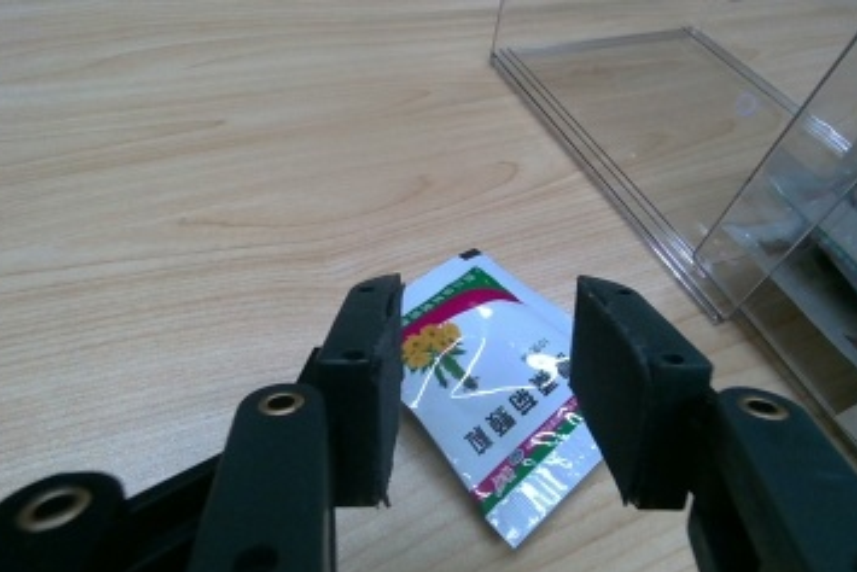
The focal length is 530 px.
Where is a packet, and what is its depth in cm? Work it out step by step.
Pixel: (488, 397)
Endpoints: (427, 276), (574, 485)
Size in the image = √((574 − 427)² + (485 − 276)²) = 256 px
True size ≈ 8.1 cm
Depth = focal length × true size / size in the image = 530 × 8.1 / 256 = 16.8 cm
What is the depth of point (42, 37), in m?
0.250
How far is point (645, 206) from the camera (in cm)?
22.4
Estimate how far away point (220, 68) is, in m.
0.252
